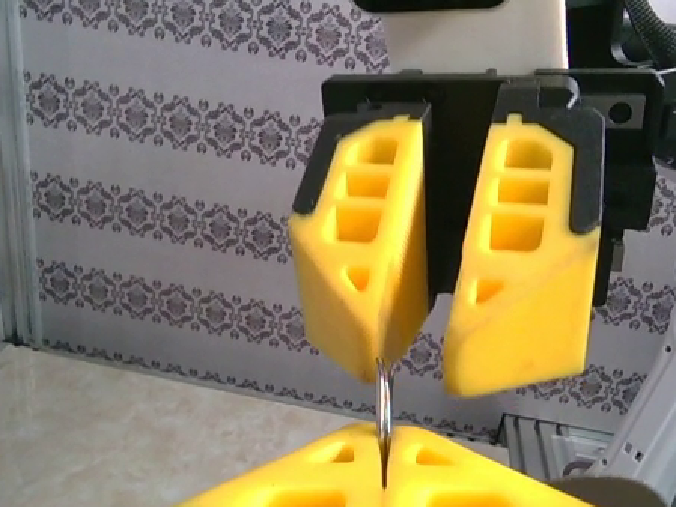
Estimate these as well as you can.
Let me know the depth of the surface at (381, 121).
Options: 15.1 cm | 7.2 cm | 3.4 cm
15.1 cm
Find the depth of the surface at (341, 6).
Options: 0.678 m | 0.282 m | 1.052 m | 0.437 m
0.678 m
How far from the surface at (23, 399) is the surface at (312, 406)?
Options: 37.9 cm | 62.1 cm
37.9 cm
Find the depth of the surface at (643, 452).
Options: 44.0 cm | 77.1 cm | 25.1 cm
44.0 cm
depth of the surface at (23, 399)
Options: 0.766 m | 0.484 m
0.766 m
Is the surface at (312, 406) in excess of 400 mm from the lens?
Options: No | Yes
Yes
